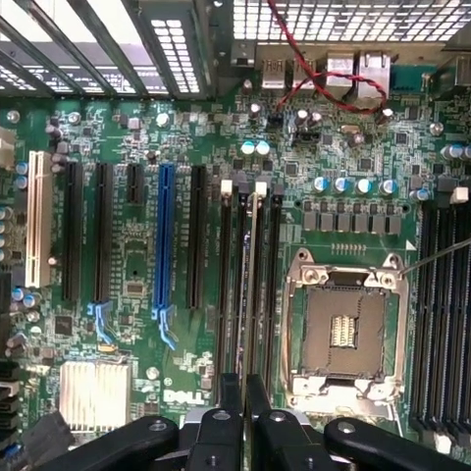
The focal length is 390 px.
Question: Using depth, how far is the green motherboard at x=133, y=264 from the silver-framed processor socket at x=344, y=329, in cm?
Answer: 14.2 cm

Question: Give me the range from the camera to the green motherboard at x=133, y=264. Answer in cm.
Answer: 25.4 cm

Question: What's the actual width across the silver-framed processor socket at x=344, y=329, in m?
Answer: 0.078 m

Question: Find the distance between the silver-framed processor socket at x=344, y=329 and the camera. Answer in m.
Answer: 0.244 m

